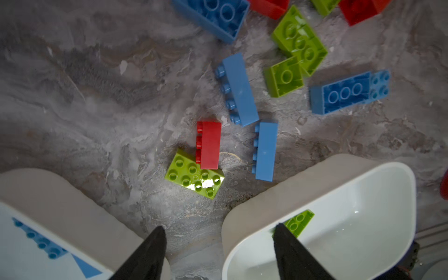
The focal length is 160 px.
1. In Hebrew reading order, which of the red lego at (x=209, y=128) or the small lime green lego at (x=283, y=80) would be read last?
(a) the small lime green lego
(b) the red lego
b
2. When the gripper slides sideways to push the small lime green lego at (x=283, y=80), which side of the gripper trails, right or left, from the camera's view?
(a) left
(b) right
a
